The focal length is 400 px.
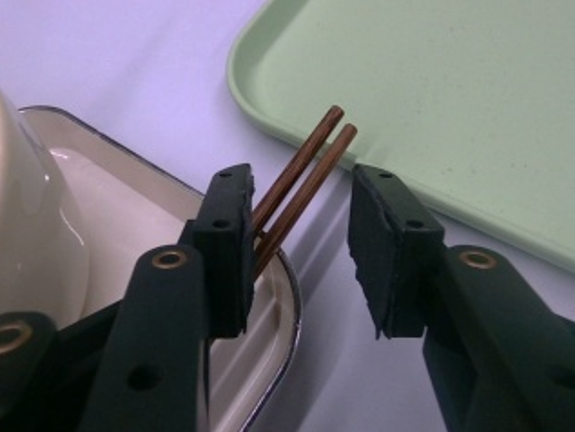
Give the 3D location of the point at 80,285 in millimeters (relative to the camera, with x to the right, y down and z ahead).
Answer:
(-63, 21, 118)

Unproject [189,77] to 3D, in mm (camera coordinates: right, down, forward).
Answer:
(-43, -61, 173)

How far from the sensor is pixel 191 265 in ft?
0.24

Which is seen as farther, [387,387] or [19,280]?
[387,387]

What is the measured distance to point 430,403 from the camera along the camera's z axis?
108 mm

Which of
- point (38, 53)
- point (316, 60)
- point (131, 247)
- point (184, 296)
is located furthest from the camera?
point (38, 53)

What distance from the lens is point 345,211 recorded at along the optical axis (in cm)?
13.6

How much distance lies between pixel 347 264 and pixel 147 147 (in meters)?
0.09

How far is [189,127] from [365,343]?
0.350ft

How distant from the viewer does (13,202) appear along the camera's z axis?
0.257 feet

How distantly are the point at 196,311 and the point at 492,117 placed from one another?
12.6 centimetres

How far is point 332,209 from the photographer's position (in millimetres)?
136

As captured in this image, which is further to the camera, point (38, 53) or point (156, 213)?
point (38, 53)

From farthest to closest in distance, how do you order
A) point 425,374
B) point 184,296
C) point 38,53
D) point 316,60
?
point 38,53, point 316,60, point 425,374, point 184,296

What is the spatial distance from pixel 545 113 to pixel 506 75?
20 mm

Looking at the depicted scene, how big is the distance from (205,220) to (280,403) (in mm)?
64

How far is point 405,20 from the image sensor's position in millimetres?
164

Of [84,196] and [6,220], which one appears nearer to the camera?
[6,220]

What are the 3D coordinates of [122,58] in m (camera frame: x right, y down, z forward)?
(-0.079, -0.075, 0.184)

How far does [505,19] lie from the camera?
157mm

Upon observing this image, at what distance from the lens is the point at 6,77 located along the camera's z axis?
0.19 metres

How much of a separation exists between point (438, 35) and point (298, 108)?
64mm

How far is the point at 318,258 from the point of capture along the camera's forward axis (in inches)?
5.12
